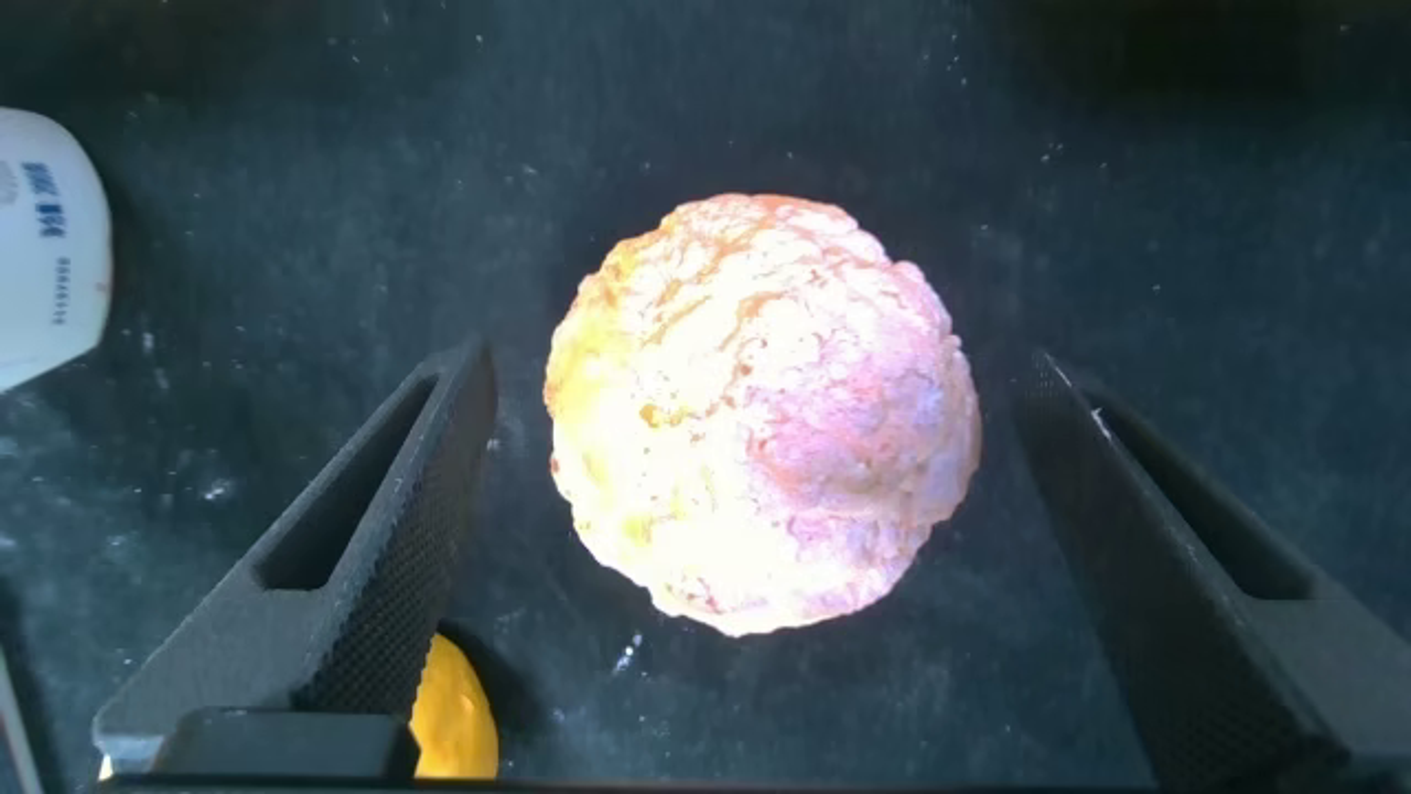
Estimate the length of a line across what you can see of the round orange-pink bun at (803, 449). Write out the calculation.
Real size ≈ 6.5 cm
Opposite edges: (585, 280), (923, 543)
Size in the image = √((923 − 585)² + (543 − 280)²) = 428 px
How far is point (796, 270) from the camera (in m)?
0.10
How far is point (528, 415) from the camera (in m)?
0.15
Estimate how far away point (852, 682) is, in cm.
16.3
